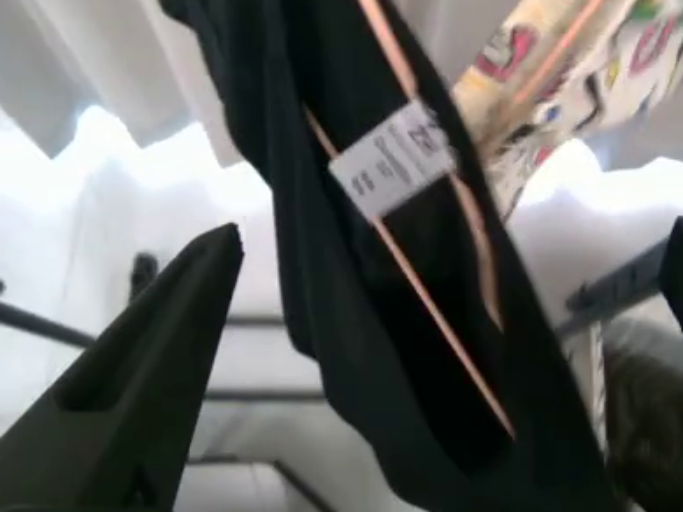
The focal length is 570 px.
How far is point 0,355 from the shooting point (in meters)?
1.139

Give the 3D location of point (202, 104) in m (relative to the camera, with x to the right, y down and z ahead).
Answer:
(-0.249, -0.277, 1.064)

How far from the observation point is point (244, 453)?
1091 mm

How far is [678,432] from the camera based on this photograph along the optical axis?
36.90 inches

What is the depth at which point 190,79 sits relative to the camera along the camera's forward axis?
1009mm

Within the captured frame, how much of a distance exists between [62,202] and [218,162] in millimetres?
322

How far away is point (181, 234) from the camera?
3.949ft

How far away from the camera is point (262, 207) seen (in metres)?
1.215

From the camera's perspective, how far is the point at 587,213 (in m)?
1.195

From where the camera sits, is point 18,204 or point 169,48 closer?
point 169,48

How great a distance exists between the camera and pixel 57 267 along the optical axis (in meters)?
1.187

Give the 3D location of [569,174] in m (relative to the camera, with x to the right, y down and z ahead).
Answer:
(0.510, -0.183, 1.211)

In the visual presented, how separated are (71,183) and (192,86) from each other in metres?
0.385

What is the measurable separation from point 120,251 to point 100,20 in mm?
459

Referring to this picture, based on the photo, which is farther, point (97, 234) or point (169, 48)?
point (97, 234)

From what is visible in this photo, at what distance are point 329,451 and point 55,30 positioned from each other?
2.823 feet

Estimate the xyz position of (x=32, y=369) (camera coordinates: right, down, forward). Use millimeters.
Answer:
(-576, 213, 1132)

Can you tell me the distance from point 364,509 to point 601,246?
73.2cm

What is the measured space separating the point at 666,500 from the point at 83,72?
4.089 feet

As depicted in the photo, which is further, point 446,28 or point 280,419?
point 280,419

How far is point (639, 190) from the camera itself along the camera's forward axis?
3.941 feet
